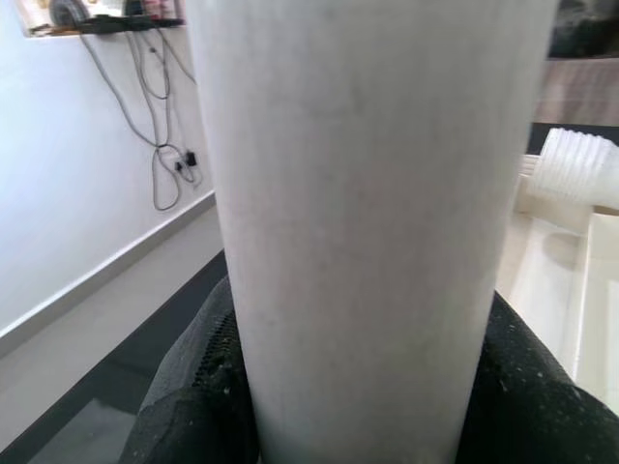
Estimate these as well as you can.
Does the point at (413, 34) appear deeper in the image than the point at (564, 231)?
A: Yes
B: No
B: No

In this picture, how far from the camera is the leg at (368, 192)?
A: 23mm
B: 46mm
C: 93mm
B: 46mm

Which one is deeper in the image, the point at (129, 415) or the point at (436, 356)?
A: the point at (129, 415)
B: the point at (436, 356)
A: the point at (129, 415)

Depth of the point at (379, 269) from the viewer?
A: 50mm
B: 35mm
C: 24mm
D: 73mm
A: 50mm

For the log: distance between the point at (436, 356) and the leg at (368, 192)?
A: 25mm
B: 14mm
A: 25mm

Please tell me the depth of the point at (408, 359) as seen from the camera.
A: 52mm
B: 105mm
A: 52mm

